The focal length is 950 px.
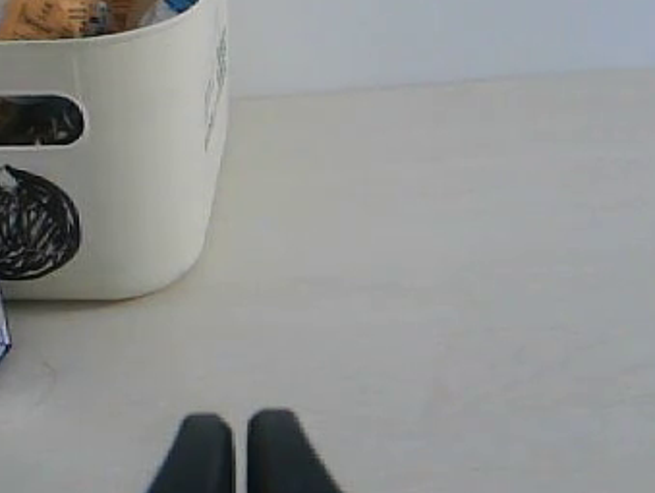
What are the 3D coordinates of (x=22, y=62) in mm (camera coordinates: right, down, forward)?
(-127, -77, 387)

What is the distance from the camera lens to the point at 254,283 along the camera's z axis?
0.495m

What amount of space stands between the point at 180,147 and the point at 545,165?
255 mm

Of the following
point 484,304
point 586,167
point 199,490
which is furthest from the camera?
point 586,167

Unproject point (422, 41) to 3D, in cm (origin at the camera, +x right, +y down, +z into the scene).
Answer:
(6.8, -14.8, 69.3)

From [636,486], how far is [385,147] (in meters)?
0.303

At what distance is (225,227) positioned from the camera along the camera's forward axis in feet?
1.783

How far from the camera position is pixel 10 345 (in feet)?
1.445

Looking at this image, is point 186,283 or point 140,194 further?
point 186,283

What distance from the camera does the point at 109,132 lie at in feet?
1.362

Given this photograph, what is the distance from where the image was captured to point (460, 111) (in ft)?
2.207

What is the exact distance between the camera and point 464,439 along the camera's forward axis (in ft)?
1.314

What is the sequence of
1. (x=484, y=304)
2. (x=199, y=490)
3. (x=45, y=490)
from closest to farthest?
(x=199, y=490), (x=45, y=490), (x=484, y=304)

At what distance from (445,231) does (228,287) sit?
5.10 inches

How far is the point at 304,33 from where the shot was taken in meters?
0.676

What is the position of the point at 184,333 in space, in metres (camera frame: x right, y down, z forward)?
(-0.069, 0.042, 0.458)

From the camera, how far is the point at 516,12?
2.264 ft

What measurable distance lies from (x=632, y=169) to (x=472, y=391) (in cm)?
24.0

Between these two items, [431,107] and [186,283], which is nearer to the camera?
[186,283]

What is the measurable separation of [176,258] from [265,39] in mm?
248

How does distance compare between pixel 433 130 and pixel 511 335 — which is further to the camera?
pixel 433 130

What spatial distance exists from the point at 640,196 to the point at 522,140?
91 mm

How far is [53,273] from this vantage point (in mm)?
459
